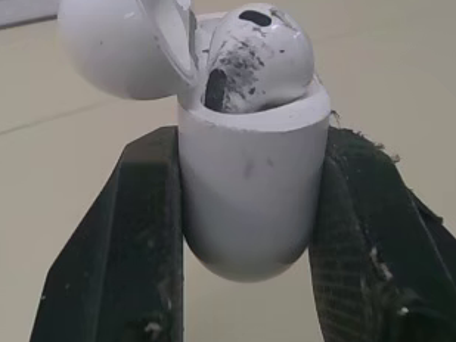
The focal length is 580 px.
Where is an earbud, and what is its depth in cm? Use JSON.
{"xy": [261, 68], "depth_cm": 7.2}
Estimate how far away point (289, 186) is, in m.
0.074
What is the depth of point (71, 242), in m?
0.067
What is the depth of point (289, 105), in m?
0.073
